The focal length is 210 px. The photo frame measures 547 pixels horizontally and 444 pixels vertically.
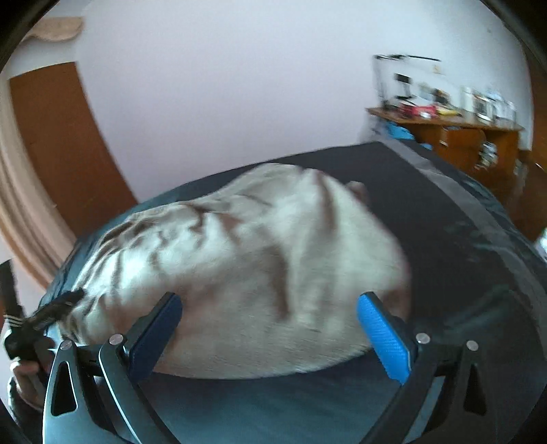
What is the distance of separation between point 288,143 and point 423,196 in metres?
1.328

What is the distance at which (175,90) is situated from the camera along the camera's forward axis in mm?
1113

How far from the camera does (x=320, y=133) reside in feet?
4.426

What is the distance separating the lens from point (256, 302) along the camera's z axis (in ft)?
0.472

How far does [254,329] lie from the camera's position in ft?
0.428

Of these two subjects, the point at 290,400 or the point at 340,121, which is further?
the point at 340,121

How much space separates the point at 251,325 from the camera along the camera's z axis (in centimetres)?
13.3

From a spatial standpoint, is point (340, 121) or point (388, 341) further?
point (340, 121)

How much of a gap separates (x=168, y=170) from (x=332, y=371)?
1.776 metres

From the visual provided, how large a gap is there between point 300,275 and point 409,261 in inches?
4.35

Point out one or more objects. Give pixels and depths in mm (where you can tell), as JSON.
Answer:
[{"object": "wooden counter", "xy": [462, 130]}, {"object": "brown door", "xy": [58, 143]}, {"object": "towel", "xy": [246, 253], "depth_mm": 186}]

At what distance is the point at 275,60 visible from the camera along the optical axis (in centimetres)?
101.5

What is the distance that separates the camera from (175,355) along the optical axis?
0.135 m

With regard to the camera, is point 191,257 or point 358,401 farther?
point 191,257

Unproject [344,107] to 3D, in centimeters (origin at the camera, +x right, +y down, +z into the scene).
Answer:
(51.6, -87.5, 120.7)

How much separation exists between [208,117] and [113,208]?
1089 millimetres

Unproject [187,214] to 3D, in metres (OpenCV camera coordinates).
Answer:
(-0.126, -0.028, 0.300)

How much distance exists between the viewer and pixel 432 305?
0.125 meters
